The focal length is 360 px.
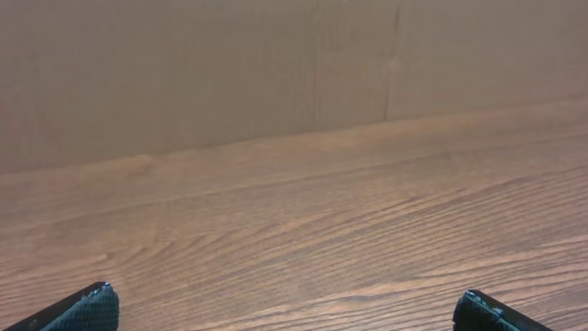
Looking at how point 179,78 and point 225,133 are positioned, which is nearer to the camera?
point 179,78

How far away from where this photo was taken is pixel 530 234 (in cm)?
38.1

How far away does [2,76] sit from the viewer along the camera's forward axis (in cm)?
48.3

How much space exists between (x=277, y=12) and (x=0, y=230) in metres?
0.468

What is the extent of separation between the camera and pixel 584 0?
68.4 centimetres

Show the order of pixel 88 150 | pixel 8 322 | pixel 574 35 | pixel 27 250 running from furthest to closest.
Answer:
pixel 574 35 > pixel 88 150 > pixel 27 250 > pixel 8 322

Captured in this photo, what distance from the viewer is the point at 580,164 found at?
20.20 inches

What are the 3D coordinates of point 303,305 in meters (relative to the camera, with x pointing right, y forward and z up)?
(0.008, 0.306, -0.122)

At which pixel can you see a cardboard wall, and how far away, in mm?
[267,67], 579 mm

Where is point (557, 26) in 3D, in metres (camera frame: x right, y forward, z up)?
(0.508, 0.695, 0.267)

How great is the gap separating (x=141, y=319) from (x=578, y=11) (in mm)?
890

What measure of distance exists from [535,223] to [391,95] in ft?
1.123

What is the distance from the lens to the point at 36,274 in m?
0.346

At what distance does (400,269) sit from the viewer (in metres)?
0.341

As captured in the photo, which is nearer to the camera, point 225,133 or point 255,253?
point 255,253

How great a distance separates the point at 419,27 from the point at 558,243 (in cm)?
41.0

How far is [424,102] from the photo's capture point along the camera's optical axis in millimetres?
690

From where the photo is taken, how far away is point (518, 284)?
31.9cm
